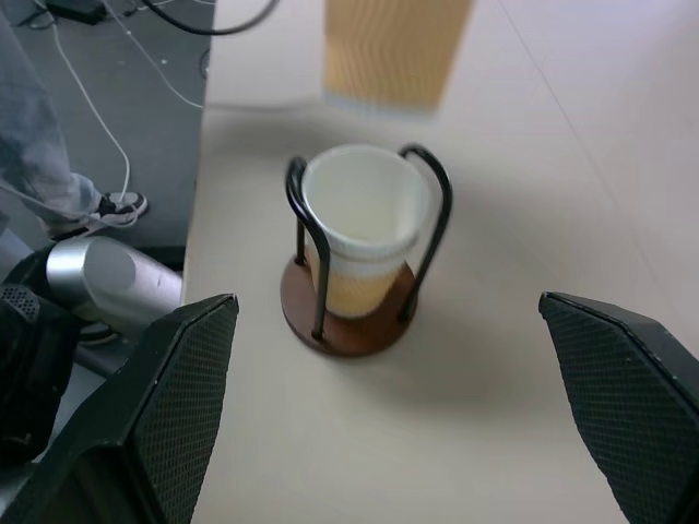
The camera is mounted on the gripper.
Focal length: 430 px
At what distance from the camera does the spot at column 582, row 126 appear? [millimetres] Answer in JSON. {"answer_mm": 455}
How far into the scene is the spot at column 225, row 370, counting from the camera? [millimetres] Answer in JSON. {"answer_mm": 94}
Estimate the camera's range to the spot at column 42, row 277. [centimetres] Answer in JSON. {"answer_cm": 41.9}
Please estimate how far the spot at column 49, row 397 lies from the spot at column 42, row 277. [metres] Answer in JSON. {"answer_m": 0.122}
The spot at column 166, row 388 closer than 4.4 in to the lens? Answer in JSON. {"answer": true}
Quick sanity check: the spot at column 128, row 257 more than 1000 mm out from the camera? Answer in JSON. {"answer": false}
